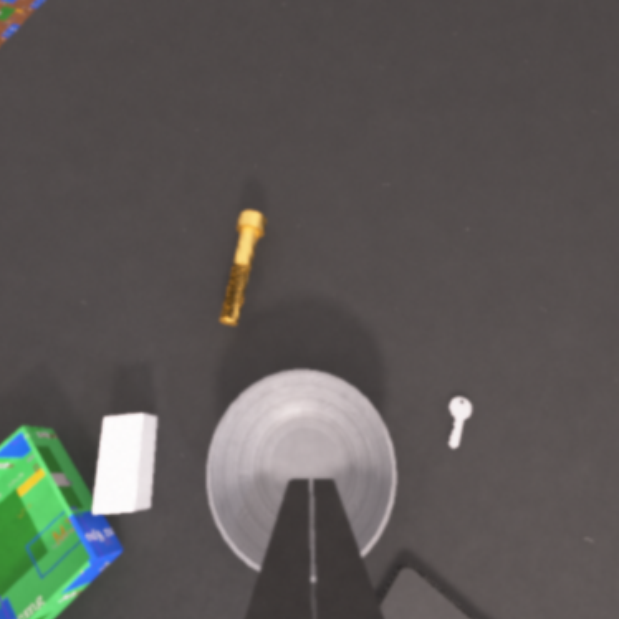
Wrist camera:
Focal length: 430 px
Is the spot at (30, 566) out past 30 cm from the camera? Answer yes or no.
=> yes
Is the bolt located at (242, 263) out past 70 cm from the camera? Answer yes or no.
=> no
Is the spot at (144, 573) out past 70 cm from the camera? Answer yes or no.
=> no
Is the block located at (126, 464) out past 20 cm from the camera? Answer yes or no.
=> yes
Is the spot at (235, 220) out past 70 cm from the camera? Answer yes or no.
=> no
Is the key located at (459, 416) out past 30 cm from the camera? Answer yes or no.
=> yes
